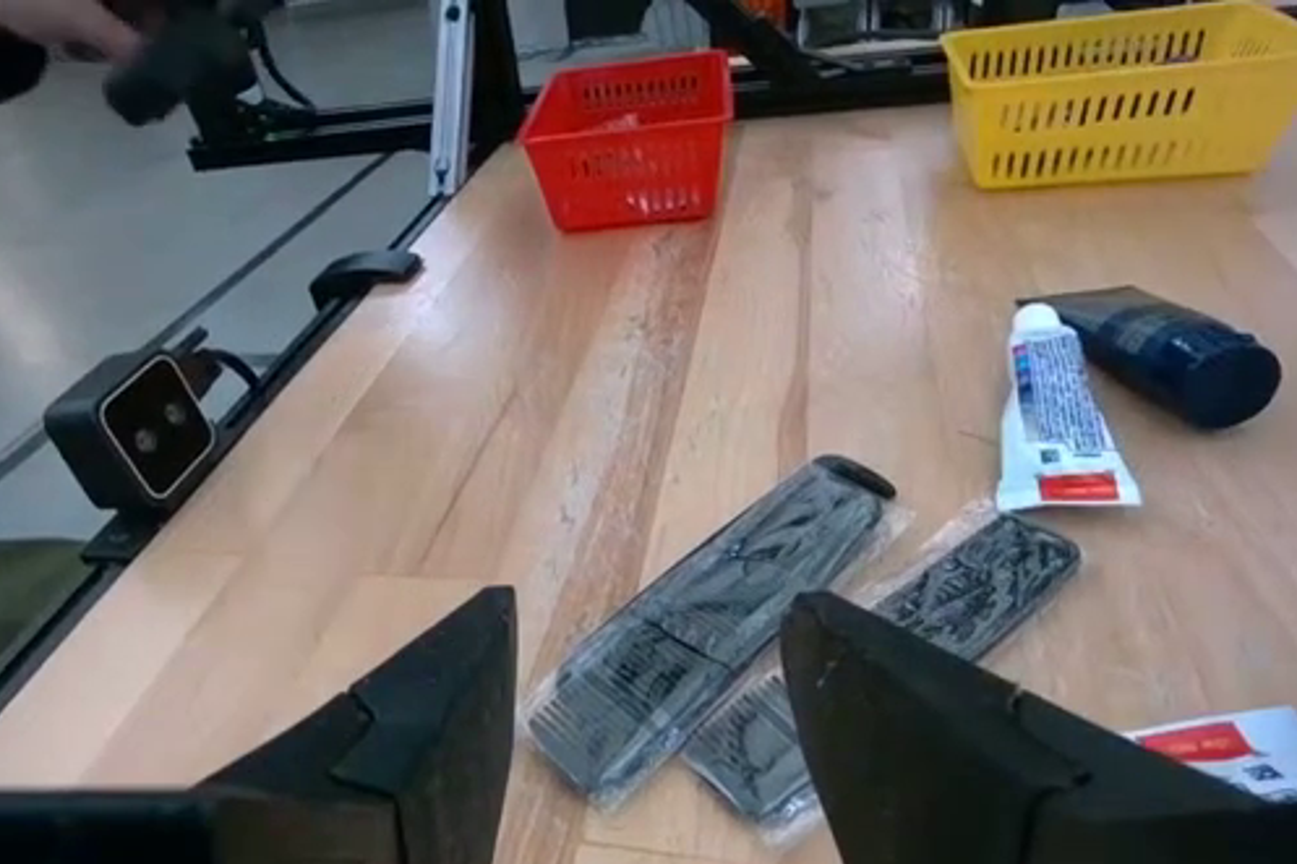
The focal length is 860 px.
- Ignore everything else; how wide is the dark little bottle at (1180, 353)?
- ~33 mm.
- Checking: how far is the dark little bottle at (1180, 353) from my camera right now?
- ~269 mm.
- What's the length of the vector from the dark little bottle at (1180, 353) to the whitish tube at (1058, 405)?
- ~44 mm.
